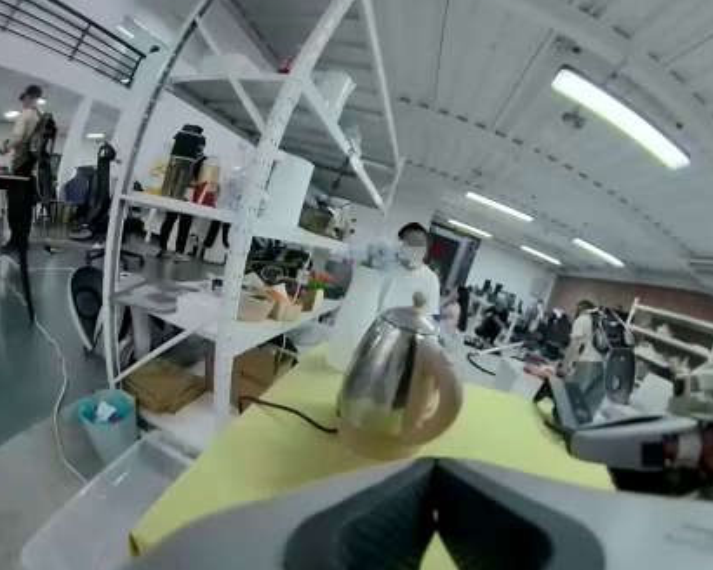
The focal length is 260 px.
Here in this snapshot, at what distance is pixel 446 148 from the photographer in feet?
12.17

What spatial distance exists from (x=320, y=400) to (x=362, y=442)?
0.14m

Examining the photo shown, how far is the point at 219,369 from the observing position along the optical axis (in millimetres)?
752

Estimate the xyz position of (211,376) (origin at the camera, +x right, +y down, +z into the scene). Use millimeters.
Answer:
(-732, 419, 1226)

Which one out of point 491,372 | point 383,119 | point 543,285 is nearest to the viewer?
point 383,119

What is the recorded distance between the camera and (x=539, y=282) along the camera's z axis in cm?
436.1

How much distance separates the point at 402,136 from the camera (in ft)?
12.74

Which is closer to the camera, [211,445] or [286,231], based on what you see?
[211,445]

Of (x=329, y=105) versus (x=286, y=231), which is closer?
(x=286, y=231)

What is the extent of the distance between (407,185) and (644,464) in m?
5.74

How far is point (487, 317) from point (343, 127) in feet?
12.54

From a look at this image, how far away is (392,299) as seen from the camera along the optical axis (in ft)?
5.76

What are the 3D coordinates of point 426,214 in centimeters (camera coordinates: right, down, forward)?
(138.7, -147.4, 524.2)

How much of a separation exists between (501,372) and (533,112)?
269.5 cm

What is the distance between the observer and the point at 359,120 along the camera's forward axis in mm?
1715

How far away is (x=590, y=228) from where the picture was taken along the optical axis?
11.886 feet

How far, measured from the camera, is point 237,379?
1.15m

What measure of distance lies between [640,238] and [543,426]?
4851 millimetres

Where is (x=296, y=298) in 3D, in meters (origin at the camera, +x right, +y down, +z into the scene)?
(-0.274, 0.056, 1.227)

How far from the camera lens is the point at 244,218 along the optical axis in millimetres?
701

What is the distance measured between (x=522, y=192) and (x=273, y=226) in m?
4.49

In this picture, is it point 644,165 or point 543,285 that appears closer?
point 644,165

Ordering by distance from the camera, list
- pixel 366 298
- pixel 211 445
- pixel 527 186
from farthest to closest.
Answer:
pixel 527 186 → pixel 366 298 → pixel 211 445
